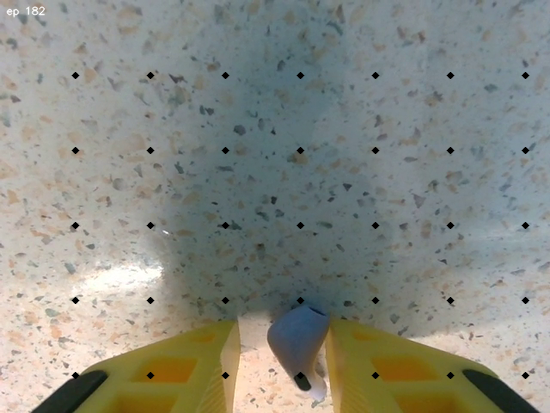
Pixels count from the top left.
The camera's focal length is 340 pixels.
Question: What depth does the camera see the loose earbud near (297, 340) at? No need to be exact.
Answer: 9cm

